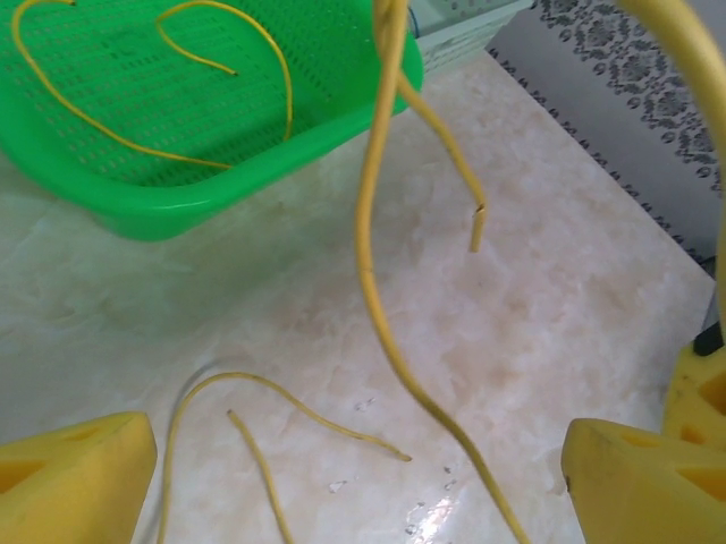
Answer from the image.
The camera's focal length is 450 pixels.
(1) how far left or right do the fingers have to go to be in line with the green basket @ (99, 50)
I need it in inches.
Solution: 7.5 in to the left
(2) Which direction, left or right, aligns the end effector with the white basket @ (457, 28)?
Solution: Right
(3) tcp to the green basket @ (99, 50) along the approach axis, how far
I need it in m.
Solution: Approx. 0.294 m
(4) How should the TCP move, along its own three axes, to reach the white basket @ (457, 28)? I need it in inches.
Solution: 3.3 in to the right, 3.8 in up and 14.4 in forward
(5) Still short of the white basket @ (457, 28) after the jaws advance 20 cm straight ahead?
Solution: Yes
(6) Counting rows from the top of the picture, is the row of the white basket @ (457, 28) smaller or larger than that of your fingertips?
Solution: Smaller
